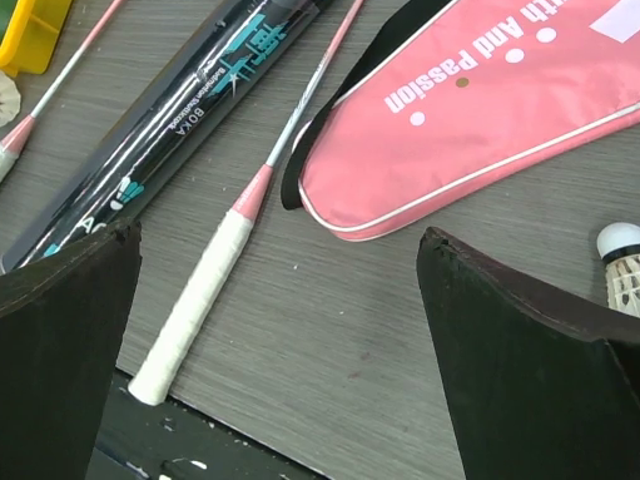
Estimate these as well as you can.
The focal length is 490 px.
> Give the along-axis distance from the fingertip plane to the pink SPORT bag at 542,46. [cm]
Something like 19.6 cm.
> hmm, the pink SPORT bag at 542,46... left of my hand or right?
Confirmed: right.
